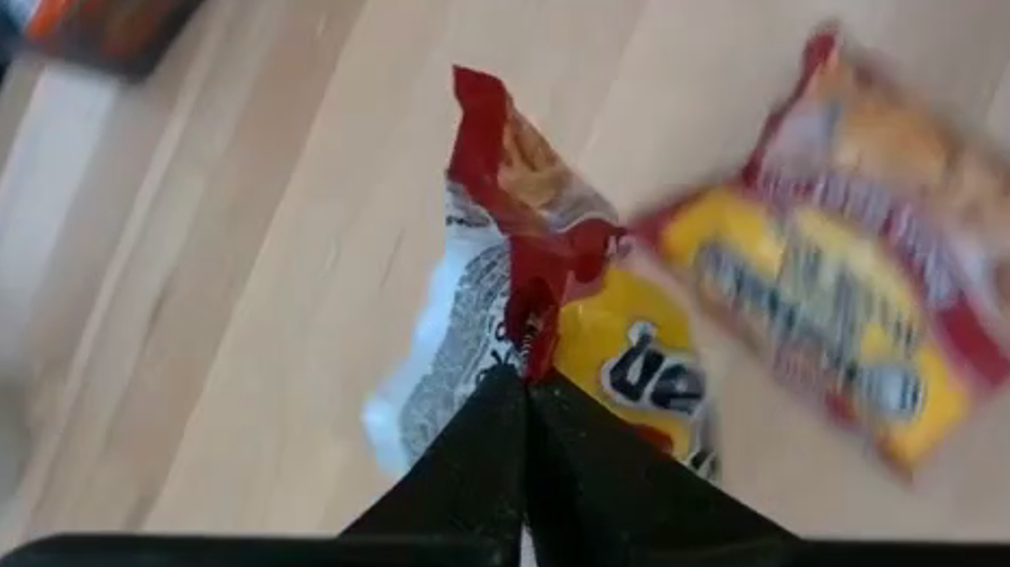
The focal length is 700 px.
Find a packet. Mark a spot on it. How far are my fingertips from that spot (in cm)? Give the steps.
Where the fingertips would meet: at (516, 391), depth ≈ 11.0 cm
Packet: at (885, 254), depth ≈ 26.1 cm
Forward = object depth - fingertip depth = 26.1 - 11.0 = 15.1 cm
Right of the fingertips ≈ 15.3 cm
Down from the fingertips ≈ -2.5 cm
Distance = √(forward² + right² + down²) = √(15.1² + 15.3² + (-2.5)²) = 21.6 cm
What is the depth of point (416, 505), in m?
0.063
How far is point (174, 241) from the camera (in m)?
0.399
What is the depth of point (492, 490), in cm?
6.6
